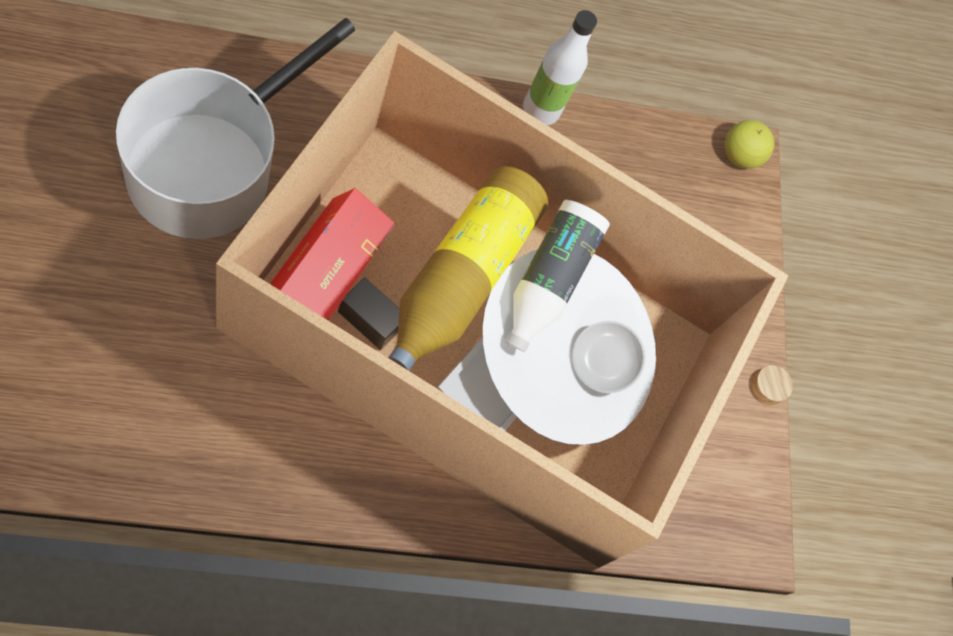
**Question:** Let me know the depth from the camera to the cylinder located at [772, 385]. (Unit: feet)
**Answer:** The cylinder located at [772, 385] has a depth from the camera of 5.4 ft.

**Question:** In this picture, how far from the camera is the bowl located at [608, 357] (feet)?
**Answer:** In this image, the depth of the bowl located at [608, 357] is roughly 5.1 ft.

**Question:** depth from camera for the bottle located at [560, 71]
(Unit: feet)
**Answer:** From where the picture was taken, the bottle located at [560, 71] is about 5.3 ft away.

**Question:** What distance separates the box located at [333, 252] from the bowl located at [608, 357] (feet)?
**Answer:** A straight line from the box located at [333, 252] to the bowl located at [608, 357] would be 1.3 ft long.

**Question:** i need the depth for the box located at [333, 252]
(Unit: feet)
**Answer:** Along the camera's viewing axis, the box located at [333, 252] is 5.0 ft out.

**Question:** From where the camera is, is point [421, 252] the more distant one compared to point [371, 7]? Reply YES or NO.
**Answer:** NO.

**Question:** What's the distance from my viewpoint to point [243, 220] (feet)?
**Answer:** The range from the camera to point [243, 220] is 5.2 ft.

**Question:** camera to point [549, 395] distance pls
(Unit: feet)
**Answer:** In this image, the depth of point [549, 395] is roughly 4.9 ft.

